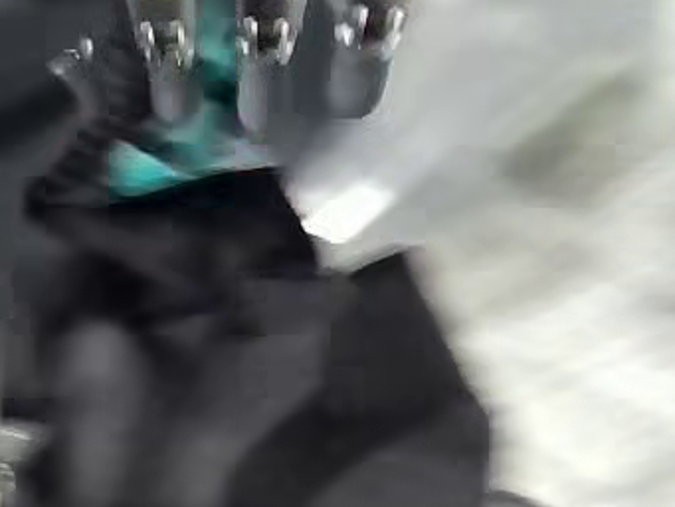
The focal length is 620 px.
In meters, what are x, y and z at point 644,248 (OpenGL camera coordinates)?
(0.233, 0.003, -0.551)

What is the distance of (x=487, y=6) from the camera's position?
29.8 cm

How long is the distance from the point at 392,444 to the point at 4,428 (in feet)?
0.45

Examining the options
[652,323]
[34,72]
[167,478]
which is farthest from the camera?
[652,323]

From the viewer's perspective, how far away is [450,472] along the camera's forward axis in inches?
8.58

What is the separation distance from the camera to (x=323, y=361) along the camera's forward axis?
0.23 m

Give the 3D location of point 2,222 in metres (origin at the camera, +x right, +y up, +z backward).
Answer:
(-0.040, 0.004, -0.069)

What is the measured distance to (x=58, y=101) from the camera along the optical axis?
0.204 feet

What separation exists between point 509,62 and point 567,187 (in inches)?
9.68

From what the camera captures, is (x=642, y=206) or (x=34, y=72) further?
(x=642, y=206)

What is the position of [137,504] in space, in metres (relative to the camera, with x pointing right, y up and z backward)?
(-0.067, -0.085, -0.201)

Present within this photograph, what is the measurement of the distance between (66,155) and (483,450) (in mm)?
237

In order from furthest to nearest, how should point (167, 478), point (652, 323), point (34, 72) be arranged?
point (652, 323) → point (167, 478) → point (34, 72)

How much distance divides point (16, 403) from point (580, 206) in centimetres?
48.1

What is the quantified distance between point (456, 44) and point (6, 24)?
0.28m

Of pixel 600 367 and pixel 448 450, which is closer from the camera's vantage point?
pixel 448 450

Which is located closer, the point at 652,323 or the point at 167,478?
the point at 167,478

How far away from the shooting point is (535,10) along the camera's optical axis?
1.031ft

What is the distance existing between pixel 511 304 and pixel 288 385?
39.7cm

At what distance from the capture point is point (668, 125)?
0.55m

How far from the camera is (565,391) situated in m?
0.57

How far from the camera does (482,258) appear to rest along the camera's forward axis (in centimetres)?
59.1

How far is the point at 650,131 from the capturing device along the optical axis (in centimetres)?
55.1
